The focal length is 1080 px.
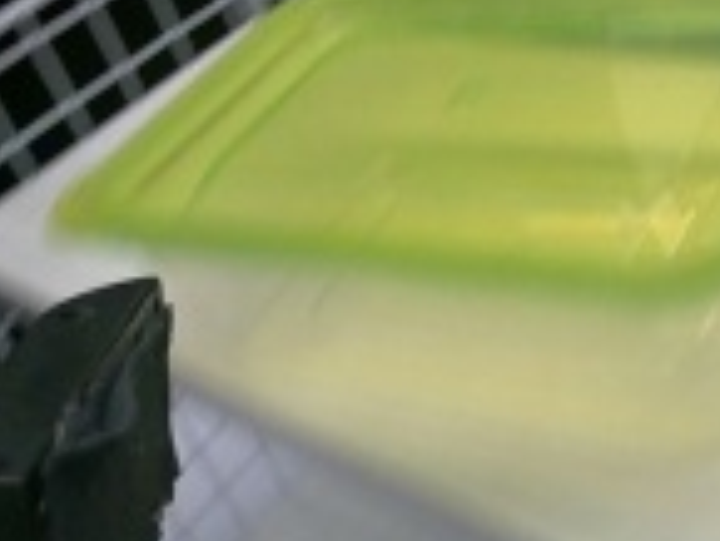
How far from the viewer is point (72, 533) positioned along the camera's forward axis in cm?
7.5

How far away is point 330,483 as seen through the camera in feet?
1.582

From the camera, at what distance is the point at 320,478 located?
1.594 ft

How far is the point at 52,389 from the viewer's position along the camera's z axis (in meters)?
0.082

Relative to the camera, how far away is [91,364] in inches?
3.36

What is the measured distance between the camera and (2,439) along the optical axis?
75 mm
